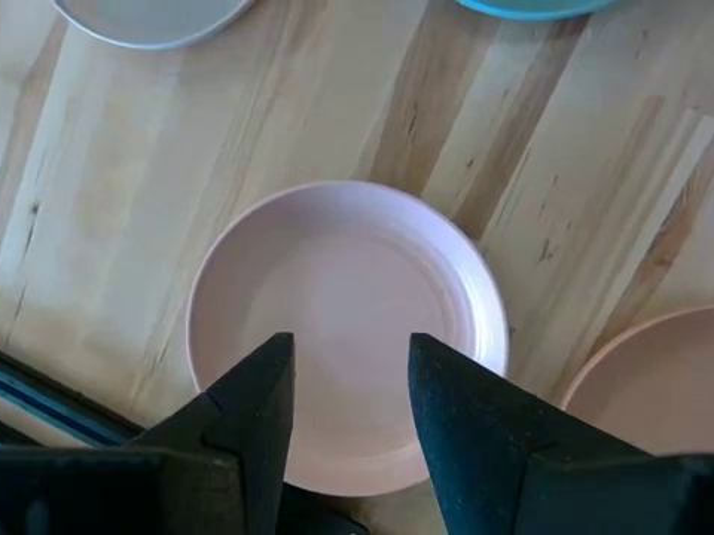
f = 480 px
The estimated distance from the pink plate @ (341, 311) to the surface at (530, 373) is 5 inches.
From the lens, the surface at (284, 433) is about 3 inches away.
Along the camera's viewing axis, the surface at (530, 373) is 12 inches out.
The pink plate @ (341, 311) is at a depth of 12 inches.
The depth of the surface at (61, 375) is 14 inches.
